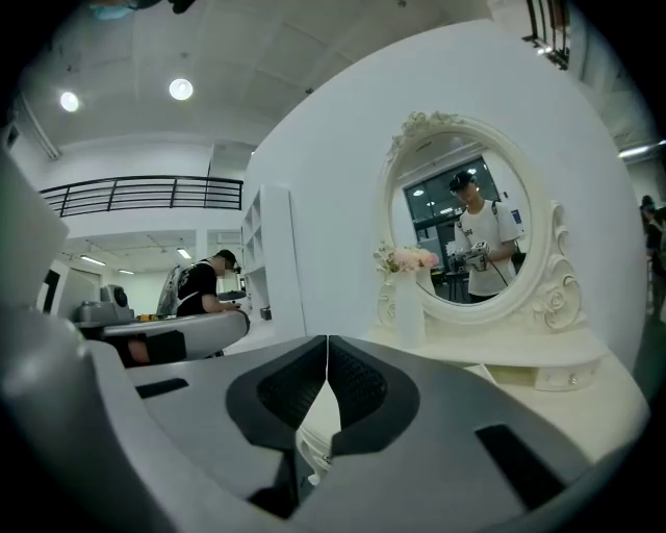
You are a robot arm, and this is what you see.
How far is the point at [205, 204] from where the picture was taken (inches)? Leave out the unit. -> 112.3
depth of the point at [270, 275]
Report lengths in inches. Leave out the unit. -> 42.5
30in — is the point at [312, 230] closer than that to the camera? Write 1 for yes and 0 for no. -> 0
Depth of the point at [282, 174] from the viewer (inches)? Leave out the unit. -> 53.4
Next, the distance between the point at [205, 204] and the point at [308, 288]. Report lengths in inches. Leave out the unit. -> 139.2
